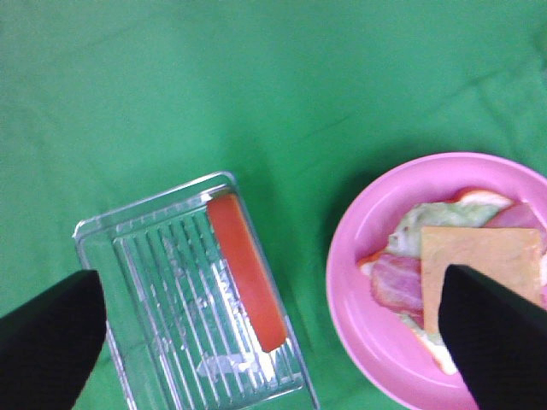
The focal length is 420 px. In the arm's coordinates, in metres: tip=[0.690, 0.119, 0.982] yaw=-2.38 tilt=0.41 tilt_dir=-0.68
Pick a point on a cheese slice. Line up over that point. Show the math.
Cheese slice: pixel (506, 254)
Going straight down, the gripper lands at: (281, 235)
Gap right in the image ≈ 0.171 m
Gap up in the image ≈ -0.007 m
Image right, in the arm's axes = (cos(yaw), sin(yaw)) = (cos(-2.38), sin(-2.38)) = (-0.724, -0.690)
Image up, in the arm's axes = (-sin(yaw), cos(yaw)) = (0.690, -0.724)
Move = gap right * image right + gap up * image up = 0.171 * (-0.724, -0.690) + (-0.007) * (0.690, -0.724) = (-0.129, -0.113) m
Goal = tip + move = (0.690, 0.119) + (-0.129, -0.113) = (0.561, 0.006) m
Length of the move = sqrt((-0.129)^2 + (-0.113)^2) = 0.171 m
Lined up before the move (within 0.02 m)? 0.171 >= 0.02, so no
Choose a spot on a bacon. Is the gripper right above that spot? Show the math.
Bacon: pixel (396, 278)
Going straight down, the gripper lands at: (281, 235)
Gap right in the image ≈ 0.089 m
Gap up in the image ≈ -0.028 m
Image right, in the arm's axes = (cos(yaw), sin(yaw)) = (cos(-2.38), sin(-2.38)) = (-0.724, -0.690)
Image up, in the arm's axes = (-sin(yaw), cos(yaw)) = (0.690, -0.724)
Move = gap right * image right + gap up * image up = 0.089 * (-0.724, -0.690) + (-0.028) * (0.690, -0.724) = (-0.084, -0.041) m
Goal = tip + move = (0.690, 0.119) + (-0.084, -0.041) = (0.606, 0.078) m
Length of the move = sqrt((-0.084)^2 + (-0.041)^2) = 0.093 m
Lined up (within 0.02 m)? 0.093 >= 0.02, so no
